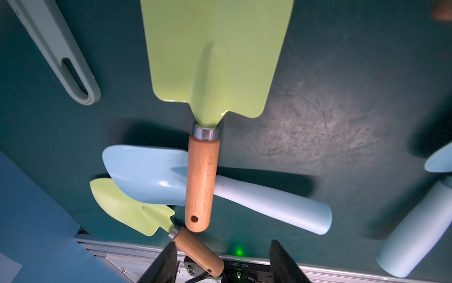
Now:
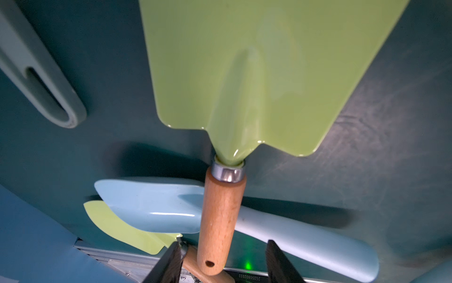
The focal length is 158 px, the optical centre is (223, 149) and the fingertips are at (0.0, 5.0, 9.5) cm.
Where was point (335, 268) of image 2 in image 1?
[299, 225]
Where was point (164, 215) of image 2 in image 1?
[158, 185]
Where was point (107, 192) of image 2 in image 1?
[112, 160]
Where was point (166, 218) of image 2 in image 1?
[159, 187]
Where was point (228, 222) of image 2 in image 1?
[206, 176]
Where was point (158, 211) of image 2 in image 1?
[153, 179]
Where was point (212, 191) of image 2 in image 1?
[193, 148]
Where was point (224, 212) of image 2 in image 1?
[203, 166]
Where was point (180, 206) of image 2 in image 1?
[171, 174]
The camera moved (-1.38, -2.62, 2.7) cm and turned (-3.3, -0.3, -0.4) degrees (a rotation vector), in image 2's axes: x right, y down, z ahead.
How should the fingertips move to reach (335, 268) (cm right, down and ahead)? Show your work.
Same point in image 1: (299, 225)
Lens distortion: small
Without the rotation = (299, 225) rotated by (3.3, 0.3, 0.4) degrees = (298, 215)
Disparity in y = 215 - 268 = -53 px
Pixels from centre = 215 - 149 = 66 px
Depth = (focal length * move down - pixels from centre * move ahead) / disparity = (158 * (-2.62) - 66 * 2.7) / (-53) = (-413.96 - 178.2) / (-53) = -592.16 / (-53) = 11.2 cm
Right of the camera ≈ 8.0 cm
Down from the camera ≈ 7.9 cm
Offset = (right, down, depth) - fingertips = (8.0, 7.9, 11.2) - (0.0, 5.0, 9.5) = (8.0, 2.9, 1.7) cm
Between the fingers? no
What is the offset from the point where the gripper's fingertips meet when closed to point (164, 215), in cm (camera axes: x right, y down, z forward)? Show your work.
Same point in image 1: (158, 185)
Lens distortion: small
Without the rotation = (158, 185) rotated by (3.3, 0.3, 0.4) degrees = (159, 175)
Disparity in y = 175 - 215 = -40 px
Pixels from centre = 175 - 149 = 26 px
Depth = (focal length * move down - pixels from centre * move ahead) / disparity = (158 * (-2.62) - 26 * 2.7) / (-40) = (-413.96 - 70.2) / (-40) = -484.16 / (-40) = 12.1 cm
Right of the camera ≈ -4.5 cm
Down from the camera ≈ 4.7 cm
Offset = (right, down, depth) - fingertips = (-4.5, 4.7, 12.1) - (0.0, 5.0, 9.5) = (-4.5, -0.3, 2.6) cm
Between the fingers? no
